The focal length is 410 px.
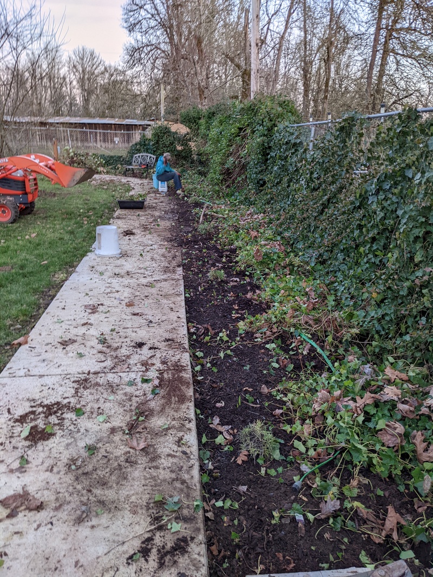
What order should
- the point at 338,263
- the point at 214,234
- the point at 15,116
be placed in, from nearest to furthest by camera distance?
the point at 338,263
the point at 214,234
the point at 15,116

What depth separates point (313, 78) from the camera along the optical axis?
727 inches

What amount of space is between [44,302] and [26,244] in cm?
267

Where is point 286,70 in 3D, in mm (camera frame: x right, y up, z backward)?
(3332, 10451, -19547)

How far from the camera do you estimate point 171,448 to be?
8.55ft

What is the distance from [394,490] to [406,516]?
178mm

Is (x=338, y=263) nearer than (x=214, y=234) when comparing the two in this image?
Yes

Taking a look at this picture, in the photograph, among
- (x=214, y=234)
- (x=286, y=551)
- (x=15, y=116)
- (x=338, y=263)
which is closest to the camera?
(x=286, y=551)

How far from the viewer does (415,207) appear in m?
3.07

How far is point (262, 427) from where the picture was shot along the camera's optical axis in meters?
2.86

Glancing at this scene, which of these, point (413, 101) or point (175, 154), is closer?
point (413, 101)

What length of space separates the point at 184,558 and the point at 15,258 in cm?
551

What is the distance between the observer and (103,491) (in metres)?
2.27

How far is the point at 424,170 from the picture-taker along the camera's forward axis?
3.08 metres

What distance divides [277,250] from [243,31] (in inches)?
714

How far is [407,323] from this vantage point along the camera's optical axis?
10.5 feet

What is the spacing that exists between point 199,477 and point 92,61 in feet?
121

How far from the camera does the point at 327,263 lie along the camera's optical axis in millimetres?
4832

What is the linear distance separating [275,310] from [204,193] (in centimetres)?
816

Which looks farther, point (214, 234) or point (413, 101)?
point (413, 101)

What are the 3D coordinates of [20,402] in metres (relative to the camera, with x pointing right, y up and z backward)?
(-1.43, -0.83, -2.98)

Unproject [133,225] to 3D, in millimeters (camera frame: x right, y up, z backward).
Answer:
(-1792, 1366, -8797)

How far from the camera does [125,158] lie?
20547 mm
